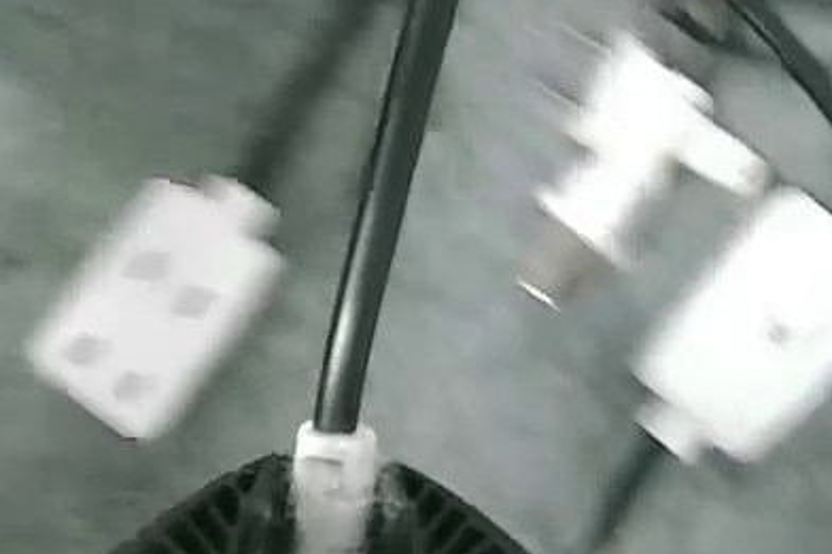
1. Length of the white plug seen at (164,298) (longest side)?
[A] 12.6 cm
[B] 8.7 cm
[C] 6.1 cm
[C] 6.1 cm
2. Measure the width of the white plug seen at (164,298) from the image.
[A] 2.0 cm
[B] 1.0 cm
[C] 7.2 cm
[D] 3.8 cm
[D] 3.8 cm
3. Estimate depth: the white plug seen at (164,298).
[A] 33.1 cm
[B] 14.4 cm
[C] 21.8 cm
[C] 21.8 cm
